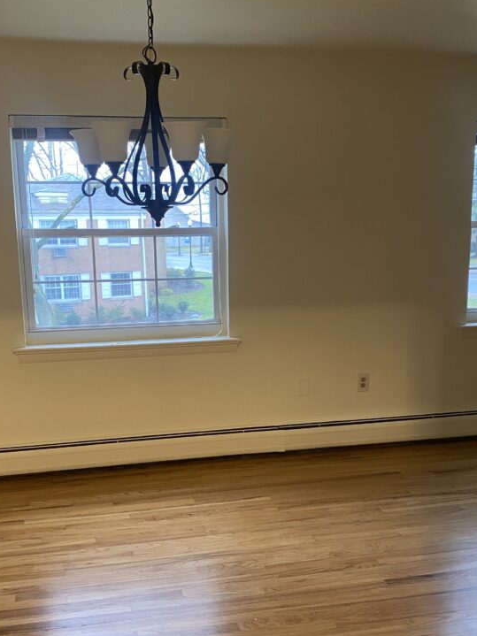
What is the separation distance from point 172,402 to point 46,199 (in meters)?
1.38

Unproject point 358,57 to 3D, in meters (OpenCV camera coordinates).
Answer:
(0.70, -1.52, 3.75)

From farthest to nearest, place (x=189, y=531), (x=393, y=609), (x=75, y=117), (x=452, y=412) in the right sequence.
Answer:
(x=452, y=412)
(x=75, y=117)
(x=189, y=531)
(x=393, y=609)

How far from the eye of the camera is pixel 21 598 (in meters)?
2.30

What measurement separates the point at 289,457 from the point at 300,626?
171 cm

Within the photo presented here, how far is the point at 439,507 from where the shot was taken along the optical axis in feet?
10.2

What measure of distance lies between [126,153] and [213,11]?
118 centimetres

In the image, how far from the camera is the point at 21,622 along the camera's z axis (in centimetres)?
215

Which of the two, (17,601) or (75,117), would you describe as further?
(75,117)

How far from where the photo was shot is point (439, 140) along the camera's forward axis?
155 inches

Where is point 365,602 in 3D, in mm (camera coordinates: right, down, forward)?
(478, 1076, 2277)

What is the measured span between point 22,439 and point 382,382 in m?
2.27

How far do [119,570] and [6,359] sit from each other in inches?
59.1

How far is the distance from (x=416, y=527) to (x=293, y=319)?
146cm

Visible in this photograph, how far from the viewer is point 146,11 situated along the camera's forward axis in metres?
2.90

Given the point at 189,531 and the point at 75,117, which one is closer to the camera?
the point at 189,531

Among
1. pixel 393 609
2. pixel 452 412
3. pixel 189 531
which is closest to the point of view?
pixel 393 609

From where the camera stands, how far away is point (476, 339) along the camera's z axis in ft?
13.5

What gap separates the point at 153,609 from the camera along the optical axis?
7.28 feet

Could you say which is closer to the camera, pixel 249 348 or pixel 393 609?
pixel 393 609

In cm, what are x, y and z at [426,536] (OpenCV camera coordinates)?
(86, 100, 280)

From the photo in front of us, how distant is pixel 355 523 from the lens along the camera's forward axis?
9.63ft

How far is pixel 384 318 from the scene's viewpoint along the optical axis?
3.97 metres
